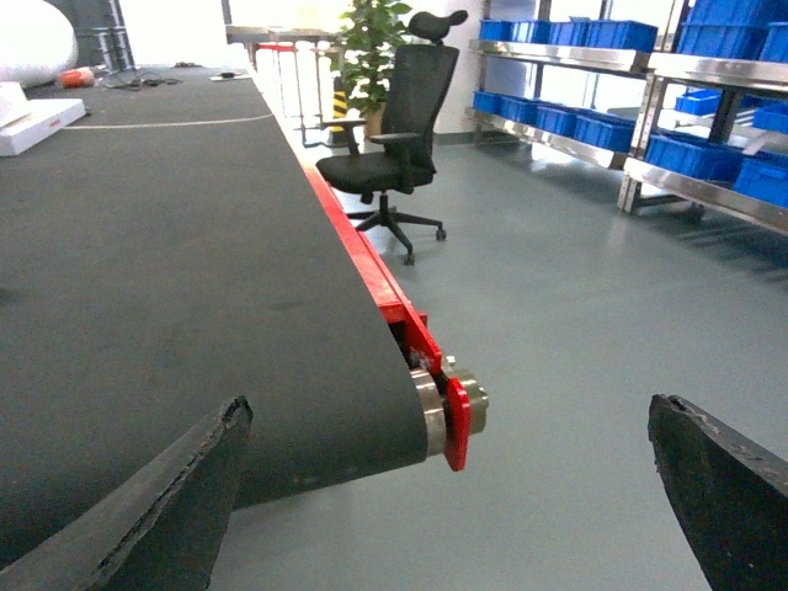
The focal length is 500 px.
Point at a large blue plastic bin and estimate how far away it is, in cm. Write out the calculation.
Position in the image: (736, 42)
Endpoints: (721, 56), (723, 26)
Span in the image = √((723 - 721)² + (56 - 26)²) = 30 px
Actual span ≈ 13.3 cm
Distance = focal length · actual span / span in the image = 500 · 13.3 / 30 = 221.7 cm
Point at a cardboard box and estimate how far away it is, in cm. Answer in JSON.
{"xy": [53, 113], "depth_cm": 131.8}
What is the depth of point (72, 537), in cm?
6.3
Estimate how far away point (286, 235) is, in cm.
74.8
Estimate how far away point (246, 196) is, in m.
0.897
